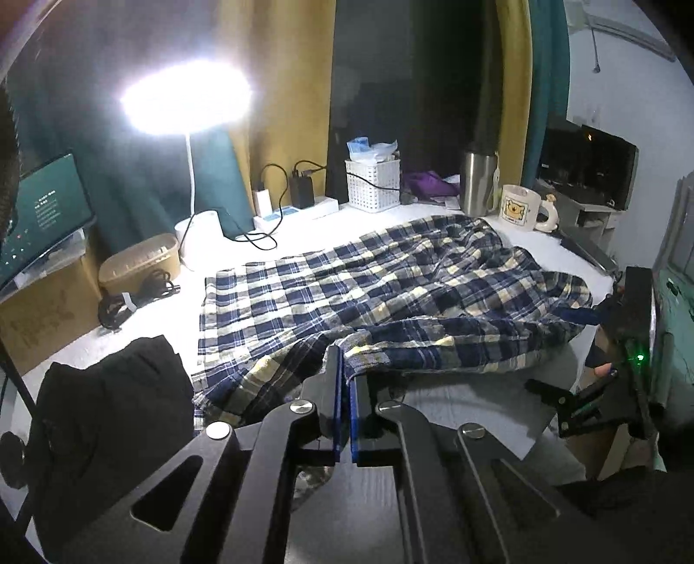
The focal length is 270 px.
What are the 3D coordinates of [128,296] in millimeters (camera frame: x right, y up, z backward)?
(-334, -16, -309)

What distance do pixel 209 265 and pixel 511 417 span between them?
1.576 ft

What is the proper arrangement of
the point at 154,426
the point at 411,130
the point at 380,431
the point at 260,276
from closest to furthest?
1. the point at 380,431
2. the point at 154,426
3. the point at 260,276
4. the point at 411,130

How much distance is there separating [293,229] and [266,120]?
23.6cm

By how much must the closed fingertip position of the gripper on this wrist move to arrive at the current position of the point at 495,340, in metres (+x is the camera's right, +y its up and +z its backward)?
(0.125, -0.010, -0.063)

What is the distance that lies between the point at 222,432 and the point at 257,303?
0.28 m

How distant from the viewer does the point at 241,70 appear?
30.9 centimetres

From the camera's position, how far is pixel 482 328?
19.8 centimetres

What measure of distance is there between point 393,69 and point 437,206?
1.331ft

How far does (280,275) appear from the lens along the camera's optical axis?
38.0 centimetres

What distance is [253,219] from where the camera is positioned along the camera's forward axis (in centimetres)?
53.0

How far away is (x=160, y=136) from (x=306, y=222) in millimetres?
350

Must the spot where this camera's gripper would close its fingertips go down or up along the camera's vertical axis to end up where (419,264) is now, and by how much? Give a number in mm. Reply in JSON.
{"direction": "up", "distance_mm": 66}

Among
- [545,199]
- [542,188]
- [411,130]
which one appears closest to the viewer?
[545,199]

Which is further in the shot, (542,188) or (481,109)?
(542,188)

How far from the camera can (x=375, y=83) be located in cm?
53.1

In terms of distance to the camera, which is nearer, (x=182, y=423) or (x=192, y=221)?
(x=182, y=423)

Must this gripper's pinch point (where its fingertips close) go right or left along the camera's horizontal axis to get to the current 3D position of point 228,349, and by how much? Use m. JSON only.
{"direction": "left", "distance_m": 0.126}

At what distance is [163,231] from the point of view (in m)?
0.42

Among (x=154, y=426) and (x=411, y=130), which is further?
(x=411, y=130)

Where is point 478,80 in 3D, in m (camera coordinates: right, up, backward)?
(0.451, 0.702, -0.616)

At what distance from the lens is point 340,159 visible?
1.844 ft

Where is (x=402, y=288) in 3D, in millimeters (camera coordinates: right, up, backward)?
(72, -2, -333)

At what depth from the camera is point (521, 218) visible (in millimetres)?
473

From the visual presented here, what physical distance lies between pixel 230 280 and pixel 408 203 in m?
0.45

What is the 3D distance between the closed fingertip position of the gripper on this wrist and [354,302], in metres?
0.17

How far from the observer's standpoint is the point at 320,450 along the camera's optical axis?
0.215 ft
